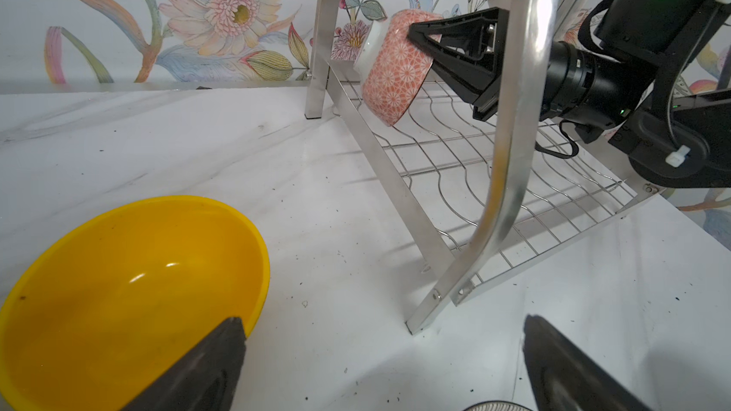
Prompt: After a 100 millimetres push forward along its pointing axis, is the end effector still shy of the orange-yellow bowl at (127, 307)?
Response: no

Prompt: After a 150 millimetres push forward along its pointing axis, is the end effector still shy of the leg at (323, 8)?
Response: yes

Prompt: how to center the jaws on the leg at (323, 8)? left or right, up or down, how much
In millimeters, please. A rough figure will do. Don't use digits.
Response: left by fifty-six millimetres, up by ninety-three millimetres

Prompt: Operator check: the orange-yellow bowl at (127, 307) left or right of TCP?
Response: left

